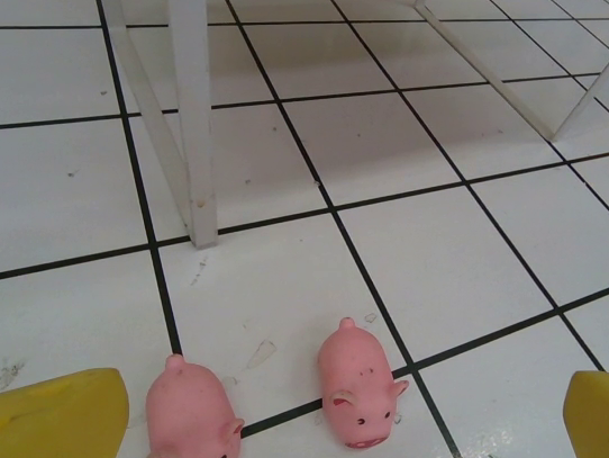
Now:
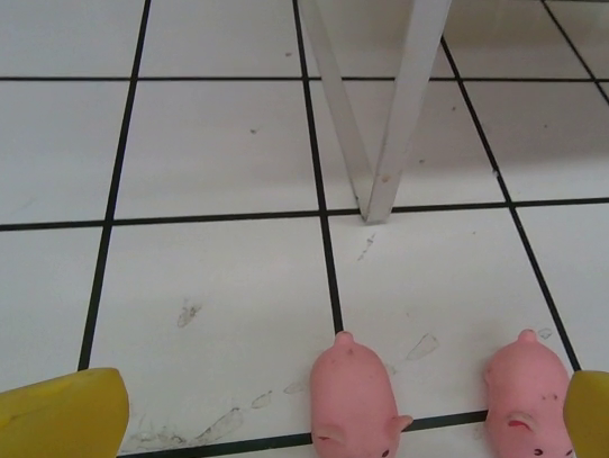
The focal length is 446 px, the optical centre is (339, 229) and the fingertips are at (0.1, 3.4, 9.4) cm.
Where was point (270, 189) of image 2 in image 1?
[94, 230]
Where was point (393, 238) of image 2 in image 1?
[225, 257]
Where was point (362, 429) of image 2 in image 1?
[195, 441]
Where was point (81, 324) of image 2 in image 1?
out of view
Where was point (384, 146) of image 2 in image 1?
[189, 173]
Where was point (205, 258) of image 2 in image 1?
[25, 312]
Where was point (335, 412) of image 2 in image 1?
[168, 432]
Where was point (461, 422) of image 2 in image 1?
[302, 413]
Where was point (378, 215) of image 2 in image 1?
[206, 239]
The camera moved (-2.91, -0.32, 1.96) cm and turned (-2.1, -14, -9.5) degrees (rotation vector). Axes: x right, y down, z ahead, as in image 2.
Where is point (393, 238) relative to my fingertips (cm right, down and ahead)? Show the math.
Match in image 1: (225, 257)
Lens distortion: small
Without the rotation = (225, 257) rotated by (2.1, 14, 9.5) degrees = (334, 230)
Disparity in x = 334 - 393 = -59 px
Pixels from centre = 334 - 339 = -5 px
Depth = (focal length * move right - pixels from centre * move ahead) / disparity = (446 * (-2.91) - (-5) * 1.96) / (-59) = (-1297.86 - (-9.8)) / (-59) = -1288.06 / (-59) = 21.8 cm
Right of the camera = (x - centre x) * depth / focal length = (393 - 339) * 21.8 / 446 = 2.6 cm
Down from the camera = (y - centre y) * depth / focal length = (238 - 229) * 21.8 / 446 = 0.4 cm
From the fingertips = (right, down, depth) - fingertips = (2.6, 0.4, 21.8) - (0.1, 3.4, 9.4) = (2.5, -3.0, 12.4) cm
Between the fingers? no
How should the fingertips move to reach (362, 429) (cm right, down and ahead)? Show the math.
Match in image 1: (195, 441)
Lens distortion: small
Without the rotation = (195, 441) rotated by (2.1, 14, 9.5) degrees = (281, 395)
Disparity in x = 281 - 362 = -81 px
Pixels from centre = 281 - 339 = -58 px
Depth = (focal length * move right - pixels from centre * move ahead) / disparity = (446 * (-2.91) - (-58) * 1.96) / (-81) = (-1297.86 - (-113.68)) / (-81) = -1184.18 / (-81) = 14.6 cm
Right of the camera = (x - centre x) * depth / focal length = (362 - 339) * 14.6 / 446 = 0.8 cm
Down from the camera = (y - centre y) * depth / focal length = (429 - 229) * 14.6 / 446 = 6.5 cm
From the fingertips = (right, down, depth) - fingertips = (0.8, 6.5, 14.6) - (0.1, 3.4, 9.4) = (0.7, 3.1, 5.2) cm
Between the fingers? no
